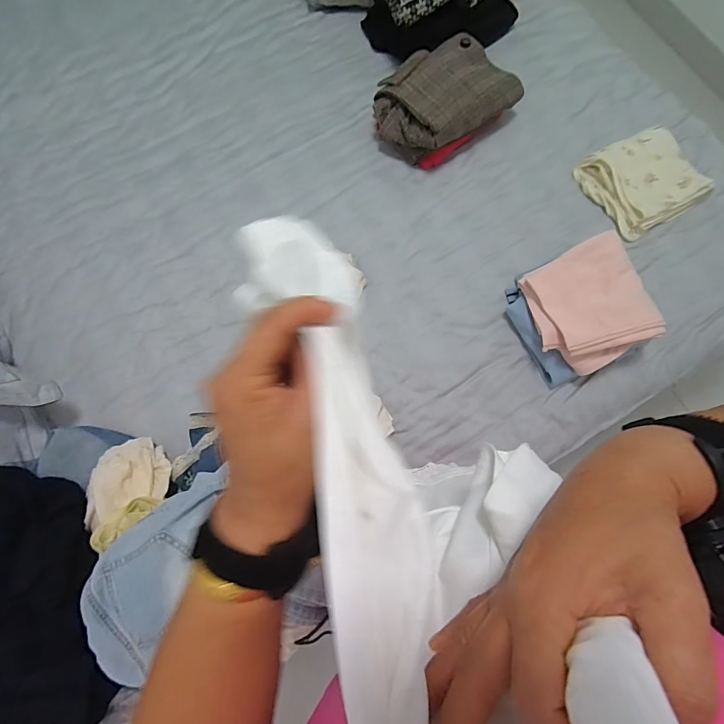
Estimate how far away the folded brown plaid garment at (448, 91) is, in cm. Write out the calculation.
Endpoints: (379, 139), (491, 62)
Real span ≈ 29.2 cm
Apparent span = sqrt((491 - 379)^2 + (139 - 62)^2) = 136 px
Focal length ≈ 390 px
Distance = focal length * real span / apparent span = 390 * 29.2 / 136 = 83.7 cm
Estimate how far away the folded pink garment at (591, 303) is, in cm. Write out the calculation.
Endpoints: (542, 350), (649, 294)
Real span ≈ 21.4 cm
Apparent span = sqrt((649 - 542)^2 + (350 - 294)^2) = 121 px
Distance = focal length * real span / apparent span = 390 * 21.4 / 121 = 69.0 cm
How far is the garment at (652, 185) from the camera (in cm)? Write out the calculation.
Endpoints: (593, 203), (676, 140)
Real span ≈ 21.7 cm
Apparent span = sqrt((676 - 593)^2 + (203 - 140)^2) = 104 px
Distance = focal length * real span / apparent span = 390 * 21.7 / 104 = 81.4 cm
